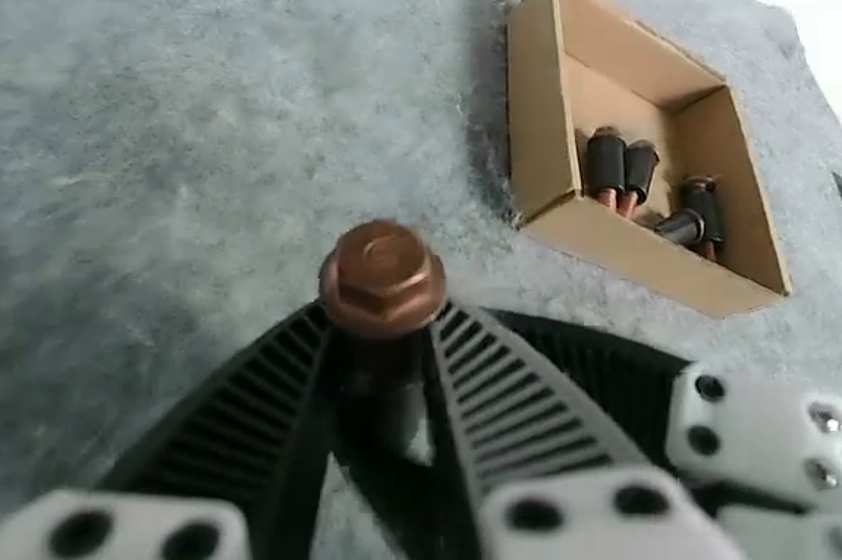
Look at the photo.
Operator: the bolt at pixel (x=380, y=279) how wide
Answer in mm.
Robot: 22 millimeters
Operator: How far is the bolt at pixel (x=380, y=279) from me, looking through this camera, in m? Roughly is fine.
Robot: 0.11 meters
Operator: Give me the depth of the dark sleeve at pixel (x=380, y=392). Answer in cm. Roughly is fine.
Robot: 12 centimeters
